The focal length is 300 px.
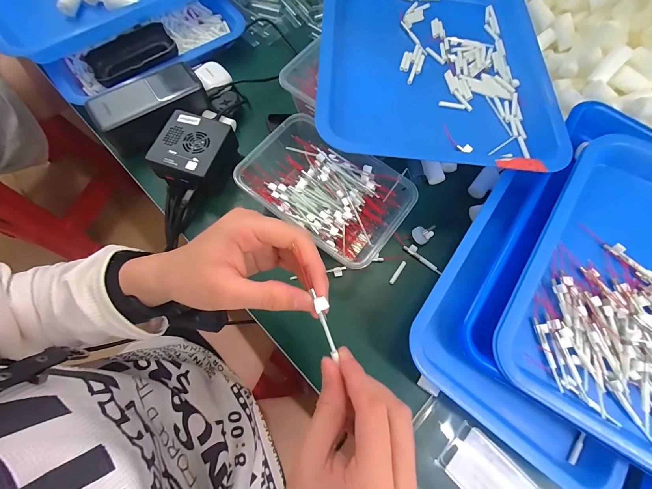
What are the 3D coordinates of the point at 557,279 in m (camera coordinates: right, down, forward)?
(0.221, 0.033, 0.286)

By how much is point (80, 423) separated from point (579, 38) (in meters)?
0.660

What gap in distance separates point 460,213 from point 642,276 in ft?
0.569

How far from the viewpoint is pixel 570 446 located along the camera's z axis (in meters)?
0.285

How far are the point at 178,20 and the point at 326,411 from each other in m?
0.559

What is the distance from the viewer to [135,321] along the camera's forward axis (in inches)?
9.55

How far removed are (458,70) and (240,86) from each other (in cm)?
28.5

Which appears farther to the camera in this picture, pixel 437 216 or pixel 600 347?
pixel 437 216

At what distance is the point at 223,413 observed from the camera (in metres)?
0.394

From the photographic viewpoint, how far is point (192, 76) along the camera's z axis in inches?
14.57

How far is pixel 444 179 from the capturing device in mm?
382

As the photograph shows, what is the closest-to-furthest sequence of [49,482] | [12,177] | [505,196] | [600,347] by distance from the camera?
1. [49,482]
2. [600,347]
3. [505,196]
4. [12,177]

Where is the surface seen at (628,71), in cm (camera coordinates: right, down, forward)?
(35.0, -20.0, 34.7)

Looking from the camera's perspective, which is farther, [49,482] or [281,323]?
[281,323]

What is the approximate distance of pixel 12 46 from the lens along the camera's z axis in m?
0.352

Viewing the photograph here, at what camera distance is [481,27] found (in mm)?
410

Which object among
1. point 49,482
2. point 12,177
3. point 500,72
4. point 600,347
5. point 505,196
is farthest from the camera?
point 12,177

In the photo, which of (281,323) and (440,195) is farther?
(440,195)

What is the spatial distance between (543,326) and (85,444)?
37.1 centimetres

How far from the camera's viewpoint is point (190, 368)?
386 millimetres

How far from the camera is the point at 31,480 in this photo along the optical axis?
16.3 centimetres

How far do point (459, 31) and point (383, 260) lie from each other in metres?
0.326

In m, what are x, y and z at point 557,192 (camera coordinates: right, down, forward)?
(0.234, -0.053, 0.303)
